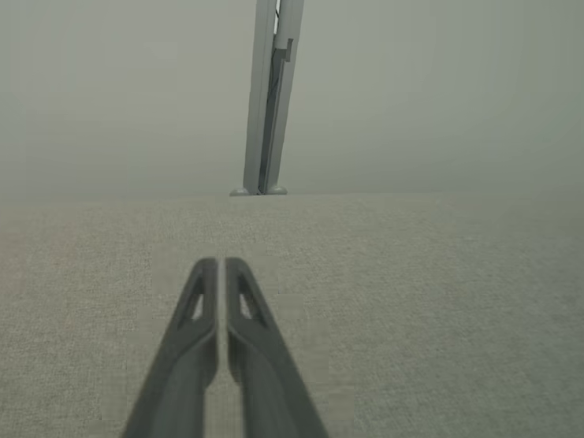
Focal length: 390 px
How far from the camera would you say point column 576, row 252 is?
roughly 42.8 centimeters
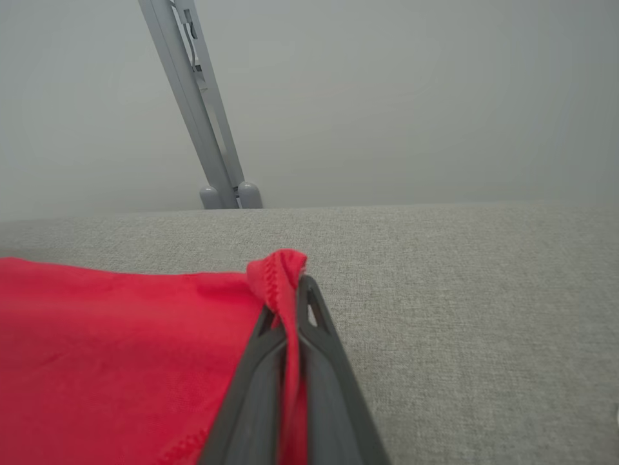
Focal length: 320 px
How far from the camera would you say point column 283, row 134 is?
roughly 53.4 centimeters
